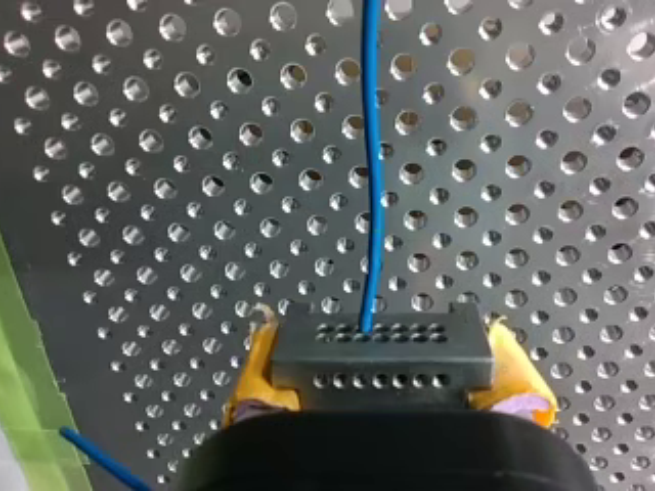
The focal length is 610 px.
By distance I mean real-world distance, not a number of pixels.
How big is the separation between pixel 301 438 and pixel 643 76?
0.628ft

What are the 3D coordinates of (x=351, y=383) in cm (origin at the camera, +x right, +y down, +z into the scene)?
(0.4, 2.5, 11.1)

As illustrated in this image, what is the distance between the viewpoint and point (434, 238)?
25.2cm

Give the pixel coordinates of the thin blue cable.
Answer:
[373,205]

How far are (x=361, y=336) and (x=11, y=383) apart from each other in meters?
0.271

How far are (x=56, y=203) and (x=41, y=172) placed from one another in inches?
0.53

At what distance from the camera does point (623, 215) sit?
9.21 inches

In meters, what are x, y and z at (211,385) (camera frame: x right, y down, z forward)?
(-0.057, 0.069, 0.307)

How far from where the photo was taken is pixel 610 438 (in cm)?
28.9

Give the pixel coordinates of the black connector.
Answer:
[381,354]

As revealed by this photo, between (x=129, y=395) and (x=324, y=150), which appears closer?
(x=324, y=150)

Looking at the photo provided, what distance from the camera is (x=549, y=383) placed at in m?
0.278

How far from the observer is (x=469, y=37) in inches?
8.29

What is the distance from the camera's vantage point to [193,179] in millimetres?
252

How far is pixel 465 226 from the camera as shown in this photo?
0.246 m

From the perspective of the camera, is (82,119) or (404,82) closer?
(404,82)

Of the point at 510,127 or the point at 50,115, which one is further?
the point at 50,115

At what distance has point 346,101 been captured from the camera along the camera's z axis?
22.7cm

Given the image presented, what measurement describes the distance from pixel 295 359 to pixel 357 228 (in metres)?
0.145
